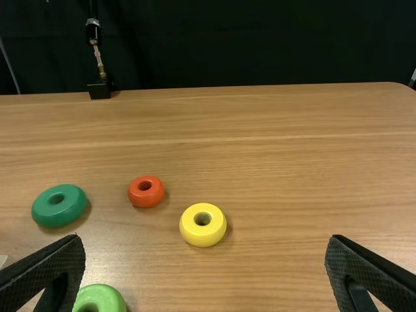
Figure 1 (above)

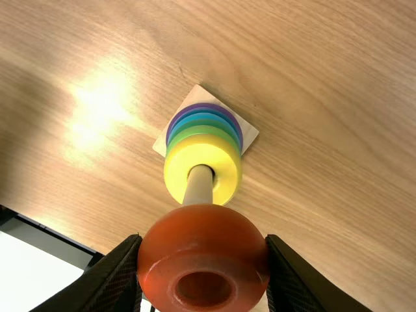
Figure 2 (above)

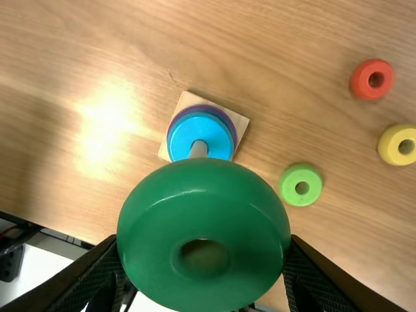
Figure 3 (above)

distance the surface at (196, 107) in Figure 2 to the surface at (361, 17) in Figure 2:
7in
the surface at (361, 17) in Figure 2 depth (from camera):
10in
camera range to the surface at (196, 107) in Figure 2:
9in
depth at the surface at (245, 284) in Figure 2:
3in
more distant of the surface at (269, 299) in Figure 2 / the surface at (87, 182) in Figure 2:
The surface at (87, 182) in Figure 2
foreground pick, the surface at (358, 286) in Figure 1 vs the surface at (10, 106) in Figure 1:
The surface at (358, 286) in Figure 1
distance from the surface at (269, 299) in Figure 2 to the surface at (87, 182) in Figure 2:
11in
